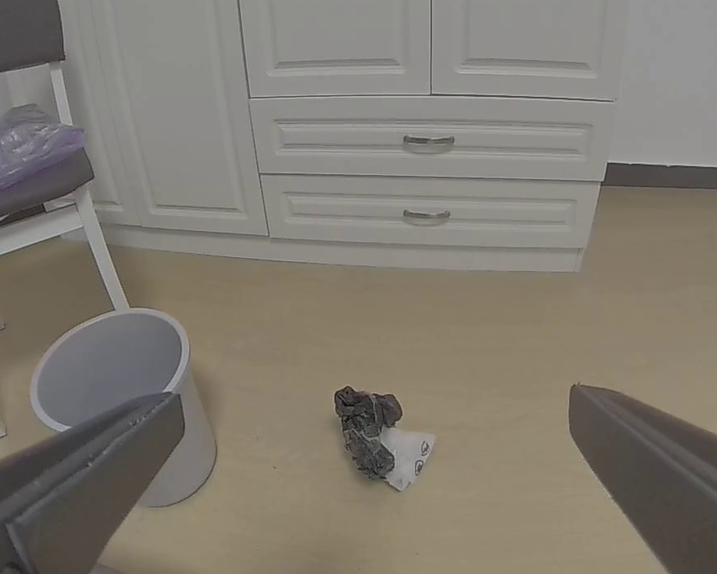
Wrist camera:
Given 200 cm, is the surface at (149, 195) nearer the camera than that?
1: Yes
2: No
1
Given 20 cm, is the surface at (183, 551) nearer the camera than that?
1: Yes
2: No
2
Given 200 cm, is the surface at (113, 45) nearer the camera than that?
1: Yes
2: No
1
